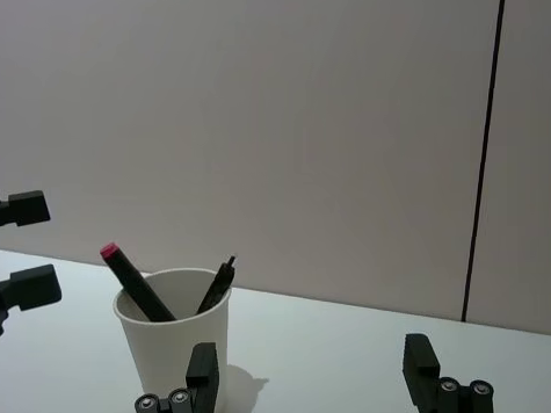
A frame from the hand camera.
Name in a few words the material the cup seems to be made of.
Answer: Probably plastic
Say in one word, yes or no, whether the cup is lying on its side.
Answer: No
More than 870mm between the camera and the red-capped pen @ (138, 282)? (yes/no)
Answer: No
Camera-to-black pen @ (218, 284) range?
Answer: About 358mm
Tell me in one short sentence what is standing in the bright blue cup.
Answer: The cup is white, not blue, and it holds two dark pen-like items.
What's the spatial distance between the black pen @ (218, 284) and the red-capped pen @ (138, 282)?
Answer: About 62mm
